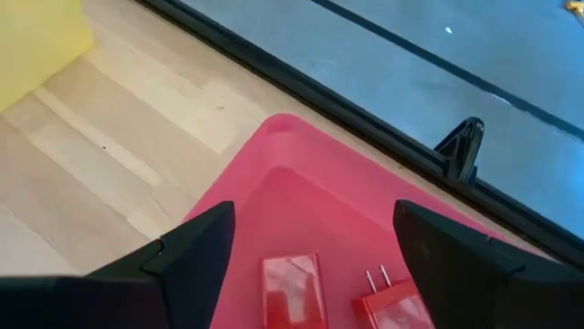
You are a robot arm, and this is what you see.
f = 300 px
[INFO] distance, fingertips to the red tray at x=315, y=196: 16 cm
[INFO] the red plug adapter at x=390, y=309 left or right of hand: right
[INFO] axial distance tip to the red plug adapter at x=390, y=309: 7 cm
[INFO] EE vertical move in image to aim at the red plug adapter at x=390, y=309: down
